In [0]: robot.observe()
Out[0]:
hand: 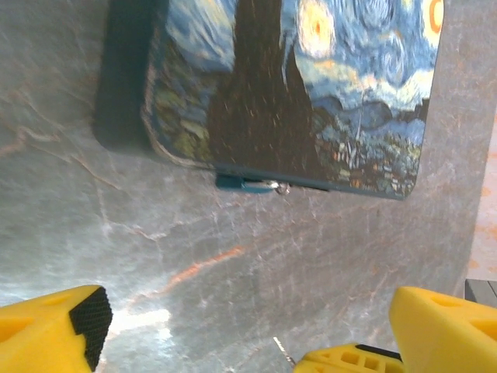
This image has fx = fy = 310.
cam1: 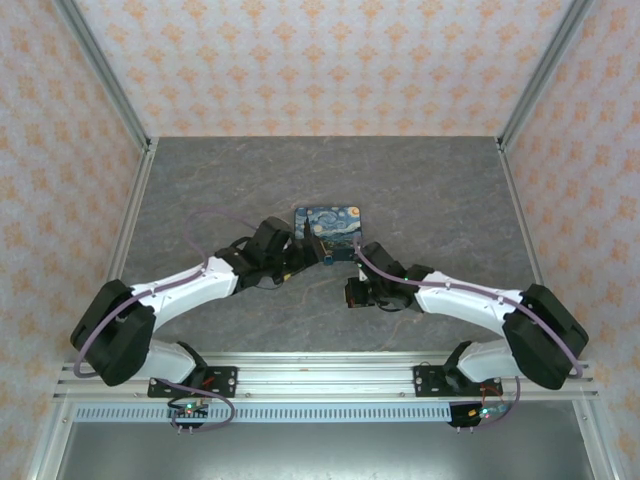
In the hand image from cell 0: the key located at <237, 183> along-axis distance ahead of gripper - 8.4 centimeters
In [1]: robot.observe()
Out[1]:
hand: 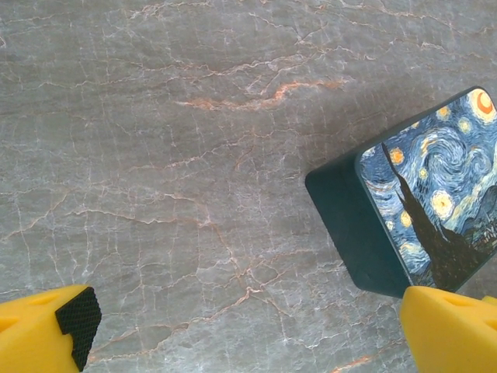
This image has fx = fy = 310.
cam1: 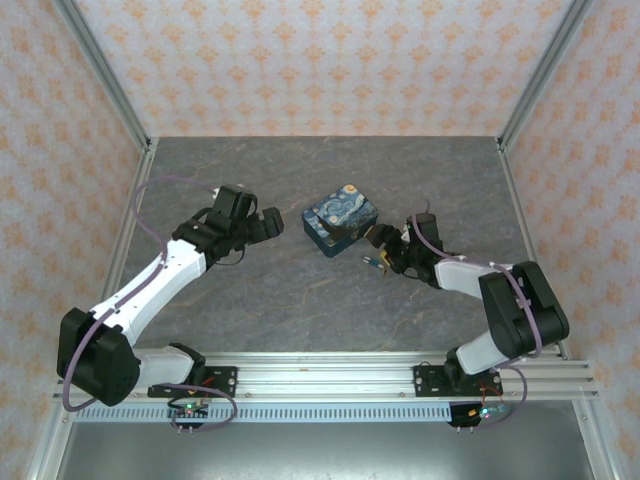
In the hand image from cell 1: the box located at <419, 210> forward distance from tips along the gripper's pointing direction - 13.0 centimeters
